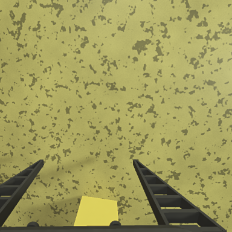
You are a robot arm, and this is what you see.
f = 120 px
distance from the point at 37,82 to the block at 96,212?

Just about 16.8cm.

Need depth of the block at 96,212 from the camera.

Looks like 13.7cm.

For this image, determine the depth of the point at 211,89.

It's roughly 14.6cm from the lens.

